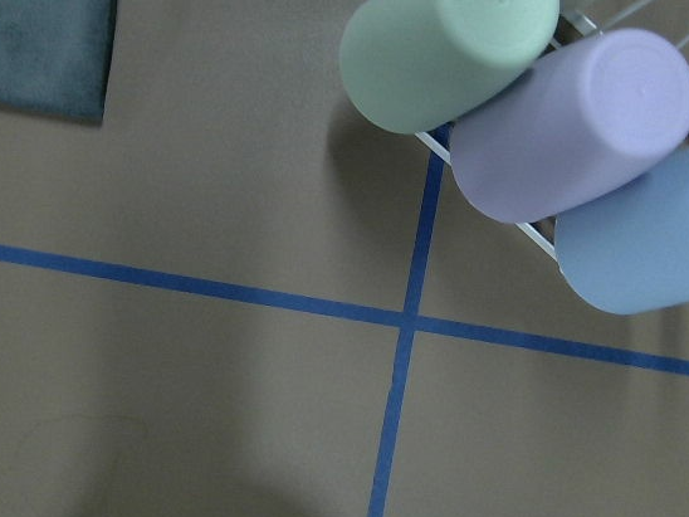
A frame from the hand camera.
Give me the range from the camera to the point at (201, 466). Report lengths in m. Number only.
0.367
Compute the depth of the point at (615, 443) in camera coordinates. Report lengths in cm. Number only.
38.3
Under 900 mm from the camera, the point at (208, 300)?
yes
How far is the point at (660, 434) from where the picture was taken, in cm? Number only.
38.5
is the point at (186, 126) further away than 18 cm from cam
yes
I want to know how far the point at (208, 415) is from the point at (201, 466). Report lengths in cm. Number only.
3.2
